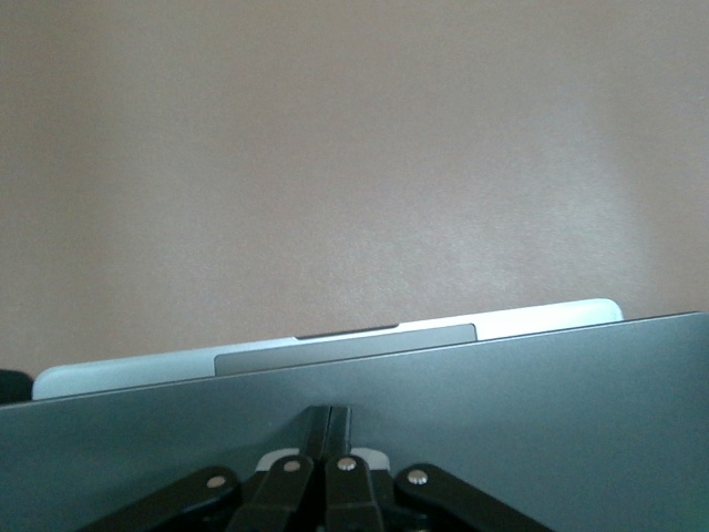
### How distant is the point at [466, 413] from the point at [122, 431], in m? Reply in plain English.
roughly 0.130 metres

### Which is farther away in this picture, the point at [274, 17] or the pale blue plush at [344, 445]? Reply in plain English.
I don't see the pale blue plush anywhere in the frame.

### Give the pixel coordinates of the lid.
[554, 400]

